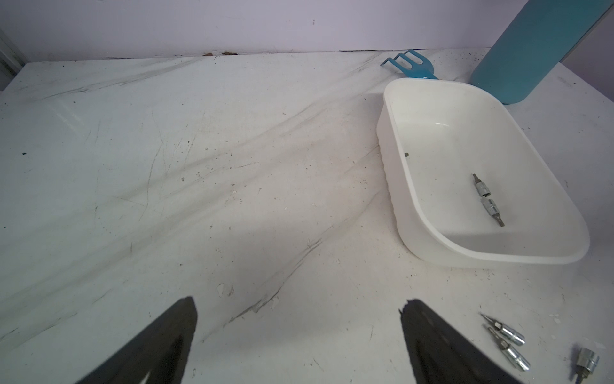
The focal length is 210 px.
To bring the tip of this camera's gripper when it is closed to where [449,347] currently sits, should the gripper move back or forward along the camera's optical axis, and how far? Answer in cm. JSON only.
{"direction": "back", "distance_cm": 2.4}

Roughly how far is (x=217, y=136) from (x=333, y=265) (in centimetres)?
23.5

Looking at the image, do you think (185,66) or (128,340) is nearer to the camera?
(128,340)

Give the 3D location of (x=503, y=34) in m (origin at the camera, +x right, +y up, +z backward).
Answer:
(0.343, 0.245, -0.366)

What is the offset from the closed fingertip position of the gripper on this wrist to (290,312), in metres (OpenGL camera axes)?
(-0.012, -0.061, -0.113)

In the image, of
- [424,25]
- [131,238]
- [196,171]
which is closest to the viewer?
[131,238]

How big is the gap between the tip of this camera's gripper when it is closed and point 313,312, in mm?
130

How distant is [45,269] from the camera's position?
21.5 centimetres

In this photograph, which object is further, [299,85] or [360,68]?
[360,68]

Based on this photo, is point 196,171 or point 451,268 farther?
point 196,171

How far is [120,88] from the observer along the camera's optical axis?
1.196 ft

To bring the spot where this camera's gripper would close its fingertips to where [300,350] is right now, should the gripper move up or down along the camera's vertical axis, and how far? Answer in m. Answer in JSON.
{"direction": "down", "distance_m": 0.085}

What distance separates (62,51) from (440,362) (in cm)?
65.3

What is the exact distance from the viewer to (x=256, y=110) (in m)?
0.355

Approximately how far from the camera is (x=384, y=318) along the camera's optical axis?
210mm

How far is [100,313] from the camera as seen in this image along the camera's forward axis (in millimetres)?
199

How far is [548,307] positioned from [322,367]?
0.243 m

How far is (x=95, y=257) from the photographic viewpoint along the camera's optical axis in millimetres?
224

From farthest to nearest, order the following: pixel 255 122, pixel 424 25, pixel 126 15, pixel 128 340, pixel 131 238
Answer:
pixel 424 25
pixel 126 15
pixel 255 122
pixel 131 238
pixel 128 340

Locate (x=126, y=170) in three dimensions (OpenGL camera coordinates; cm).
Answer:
(-22.9, 2.2, -28.2)

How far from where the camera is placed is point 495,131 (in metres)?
0.293

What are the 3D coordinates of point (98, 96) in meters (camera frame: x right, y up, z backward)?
(-0.333, 0.140, -0.352)

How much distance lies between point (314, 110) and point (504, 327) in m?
0.341

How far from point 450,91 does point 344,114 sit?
15.7 cm

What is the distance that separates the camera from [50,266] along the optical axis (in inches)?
8.56

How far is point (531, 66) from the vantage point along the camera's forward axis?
1.140 feet

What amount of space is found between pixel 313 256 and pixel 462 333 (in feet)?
0.515
